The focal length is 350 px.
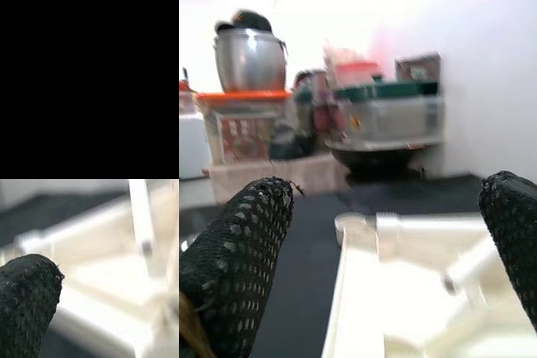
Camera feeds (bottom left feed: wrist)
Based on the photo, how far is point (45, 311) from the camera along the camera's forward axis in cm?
9.5

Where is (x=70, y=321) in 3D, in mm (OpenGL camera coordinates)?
(-17, -50, -339)

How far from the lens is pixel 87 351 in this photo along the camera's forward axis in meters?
0.317

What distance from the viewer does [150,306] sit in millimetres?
299

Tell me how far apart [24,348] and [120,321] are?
8.92 inches

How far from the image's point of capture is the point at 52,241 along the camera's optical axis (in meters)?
0.497

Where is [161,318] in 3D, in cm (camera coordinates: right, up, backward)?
(5.7, -3.9, -27.1)

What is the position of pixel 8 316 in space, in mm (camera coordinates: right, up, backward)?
(-16, -10, -75)

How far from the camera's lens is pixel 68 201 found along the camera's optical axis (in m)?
0.809

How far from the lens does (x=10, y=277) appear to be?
0.084 metres

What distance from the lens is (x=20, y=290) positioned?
3.24 inches

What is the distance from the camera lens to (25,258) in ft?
0.322

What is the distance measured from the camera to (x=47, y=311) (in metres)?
0.096
